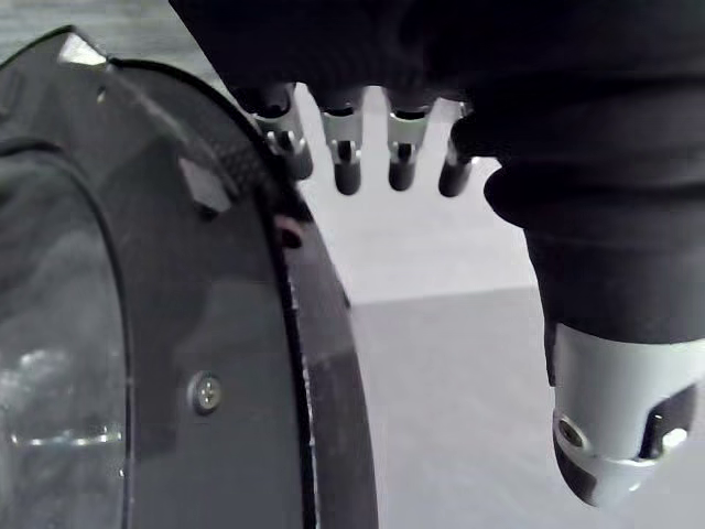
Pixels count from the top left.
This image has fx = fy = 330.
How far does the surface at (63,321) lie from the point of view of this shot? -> 0.161 m, roughly.
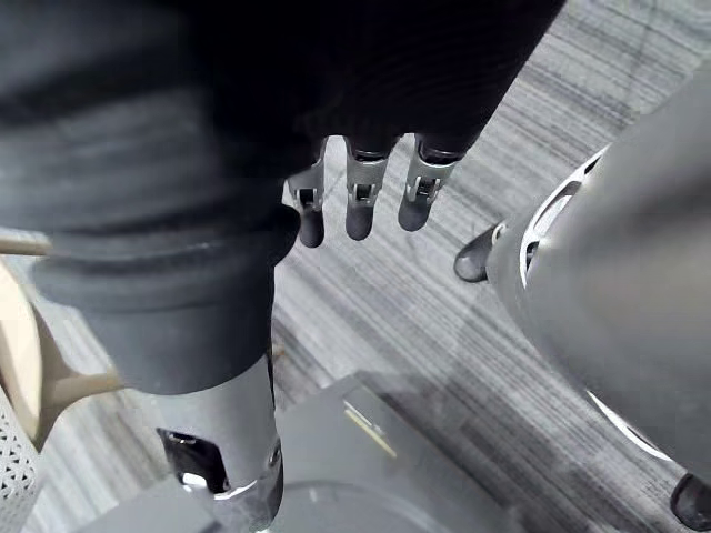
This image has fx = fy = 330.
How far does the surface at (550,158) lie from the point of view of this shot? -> 0.525 m, roughly.
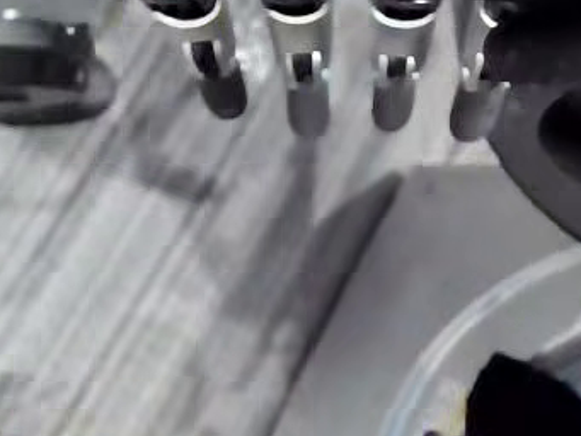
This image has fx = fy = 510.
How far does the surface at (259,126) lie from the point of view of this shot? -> 0.617 m, roughly.
